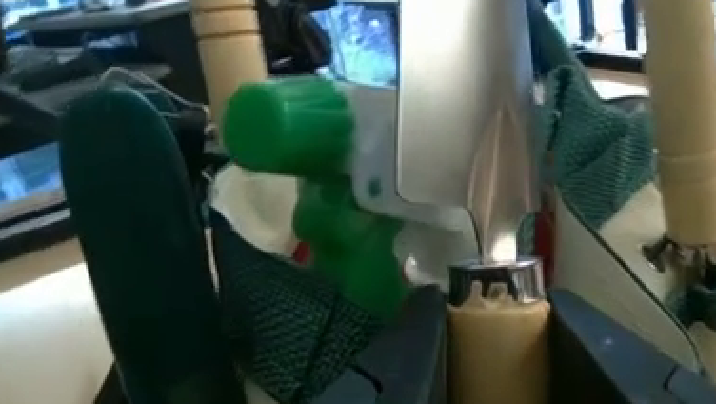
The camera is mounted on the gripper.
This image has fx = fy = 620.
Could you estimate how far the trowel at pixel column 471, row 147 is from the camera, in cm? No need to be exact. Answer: I'd say 10 cm.
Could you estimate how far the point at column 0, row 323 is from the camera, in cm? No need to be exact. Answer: I'd say 45 cm.
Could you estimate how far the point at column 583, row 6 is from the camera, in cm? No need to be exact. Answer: I'd say 408 cm.
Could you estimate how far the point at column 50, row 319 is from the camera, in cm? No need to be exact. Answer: I'd say 44 cm.
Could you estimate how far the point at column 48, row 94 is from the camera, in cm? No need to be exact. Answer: I'd say 92 cm.
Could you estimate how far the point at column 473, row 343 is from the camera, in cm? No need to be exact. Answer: I'd say 9 cm.
